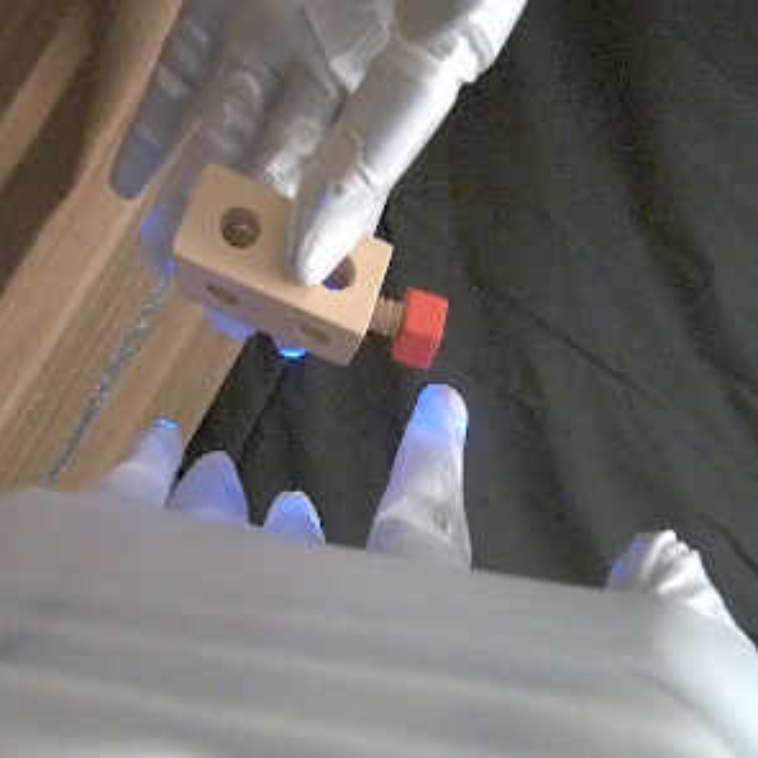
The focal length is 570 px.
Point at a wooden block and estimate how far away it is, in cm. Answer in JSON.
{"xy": [234, 280], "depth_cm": 17.9}
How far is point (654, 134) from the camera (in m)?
0.718
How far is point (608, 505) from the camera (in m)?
0.675
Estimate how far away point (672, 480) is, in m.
0.683
